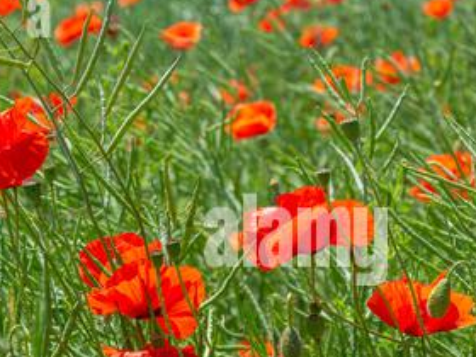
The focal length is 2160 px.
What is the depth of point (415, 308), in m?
1.023
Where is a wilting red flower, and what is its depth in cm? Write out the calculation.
Position in the image: (303, 226)
Opposite edges: (233, 240), (371, 215)
Size in the image = sqrt((371 - 233)**2 + (240 - 215)**2) = 140 px
True size ~ 6.6 cm
Distance = focal length * true size / size in the image = 2160 * 6.6 / 140 = 101.8 cm
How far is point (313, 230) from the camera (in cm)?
99.9
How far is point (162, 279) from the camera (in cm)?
100.4
